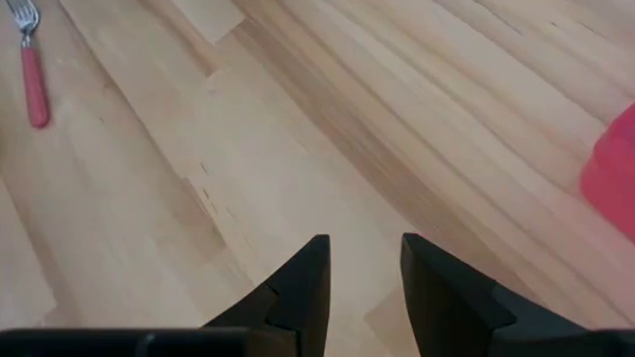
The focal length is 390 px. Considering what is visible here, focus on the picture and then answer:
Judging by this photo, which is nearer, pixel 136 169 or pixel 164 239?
pixel 164 239

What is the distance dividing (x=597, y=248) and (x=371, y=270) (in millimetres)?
141

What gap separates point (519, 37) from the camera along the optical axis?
287 millimetres

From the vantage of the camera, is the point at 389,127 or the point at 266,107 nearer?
the point at 389,127

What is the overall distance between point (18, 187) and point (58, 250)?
0.284 feet

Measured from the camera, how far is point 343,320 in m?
0.254

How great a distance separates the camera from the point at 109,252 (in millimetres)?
318

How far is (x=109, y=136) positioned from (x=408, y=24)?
0.282 metres

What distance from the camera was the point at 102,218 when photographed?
1.088ft

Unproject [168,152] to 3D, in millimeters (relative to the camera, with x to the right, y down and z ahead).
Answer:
(-127, -22, 336)

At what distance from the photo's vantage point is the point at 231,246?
292 millimetres

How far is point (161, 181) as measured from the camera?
32.8 cm

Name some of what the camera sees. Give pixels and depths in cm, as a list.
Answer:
- red-handled fork (31, 61): 41.0 cm

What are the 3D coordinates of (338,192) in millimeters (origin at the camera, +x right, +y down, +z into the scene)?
(16, 10, 284)

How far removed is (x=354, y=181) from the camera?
284mm

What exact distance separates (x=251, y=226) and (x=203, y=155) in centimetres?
7.8

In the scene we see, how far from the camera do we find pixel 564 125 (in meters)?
0.258

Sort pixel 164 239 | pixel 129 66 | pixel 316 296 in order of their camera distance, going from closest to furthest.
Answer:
1. pixel 316 296
2. pixel 164 239
3. pixel 129 66
